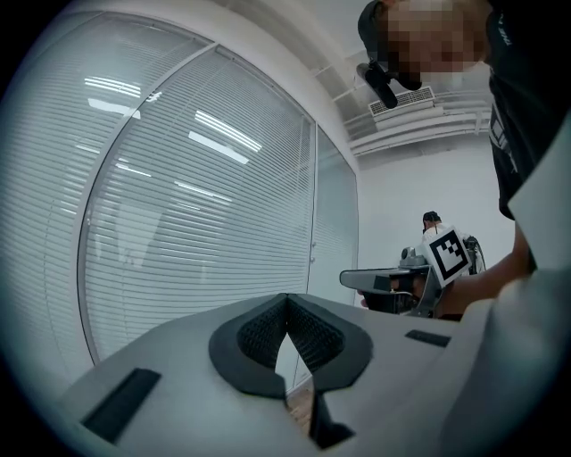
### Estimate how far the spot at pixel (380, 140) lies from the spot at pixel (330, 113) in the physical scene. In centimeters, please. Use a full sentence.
From the spot at pixel (330, 113) to the spot at pixel (380, 140) it is 88.5 centimeters.

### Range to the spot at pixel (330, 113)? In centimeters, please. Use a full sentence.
The spot at pixel (330, 113) sits 154.4 centimeters from the camera.

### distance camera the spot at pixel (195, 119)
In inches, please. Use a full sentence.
The depth of the spot at pixel (195, 119) is 17.8 inches.

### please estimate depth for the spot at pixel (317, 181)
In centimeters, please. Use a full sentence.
The distance from the camera to the spot at pixel (317, 181) is 107.3 centimeters.

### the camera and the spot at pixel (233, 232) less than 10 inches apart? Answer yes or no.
No.

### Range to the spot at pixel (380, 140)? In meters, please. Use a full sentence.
The spot at pixel (380, 140) is at a depth of 1.633 meters.

